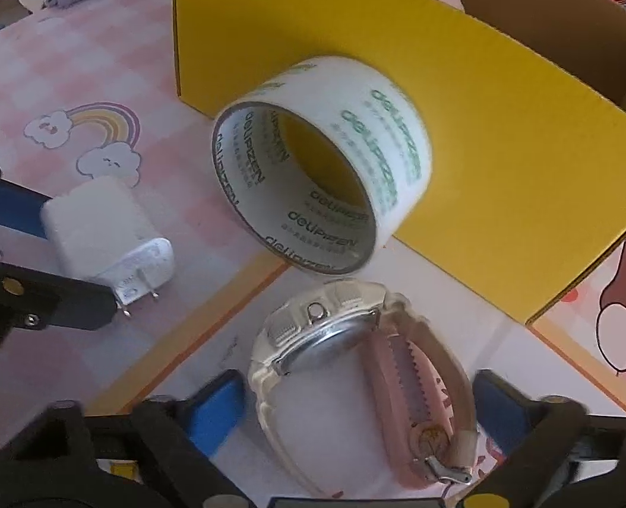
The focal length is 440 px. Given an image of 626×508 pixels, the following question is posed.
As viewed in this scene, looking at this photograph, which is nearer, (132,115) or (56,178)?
(56,178)

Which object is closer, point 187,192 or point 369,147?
point 369,147

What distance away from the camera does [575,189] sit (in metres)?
0.137

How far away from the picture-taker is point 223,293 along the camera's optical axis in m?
0.191

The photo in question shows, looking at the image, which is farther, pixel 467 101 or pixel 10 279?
pixel 467 101

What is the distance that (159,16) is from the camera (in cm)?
32.2

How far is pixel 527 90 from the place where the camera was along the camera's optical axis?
12.5cm

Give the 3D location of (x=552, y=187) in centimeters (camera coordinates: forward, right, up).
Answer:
(14.2, 8.5, 2.5)

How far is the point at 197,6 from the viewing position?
19.4 cm

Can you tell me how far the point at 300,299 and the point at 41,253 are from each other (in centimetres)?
13.8

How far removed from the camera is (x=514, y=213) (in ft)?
0.528

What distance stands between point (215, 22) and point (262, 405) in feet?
0.572

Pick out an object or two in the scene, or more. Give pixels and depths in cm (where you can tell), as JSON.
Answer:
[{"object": "tape roll", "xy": [323, 161]}, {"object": "yellow box", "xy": [519, 172], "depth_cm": 14.8}, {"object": "pink holder", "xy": [418, 410], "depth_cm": 15.5}, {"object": "cream watch", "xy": [352, 381], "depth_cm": 17.6}]

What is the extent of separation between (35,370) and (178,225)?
0.096 m

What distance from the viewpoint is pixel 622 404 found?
181 millimetres

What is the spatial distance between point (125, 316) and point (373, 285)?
0.349 feet

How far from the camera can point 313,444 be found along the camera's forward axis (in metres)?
0.159

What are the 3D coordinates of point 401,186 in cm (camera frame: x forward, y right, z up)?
(15.3, 3.1, 2.4)
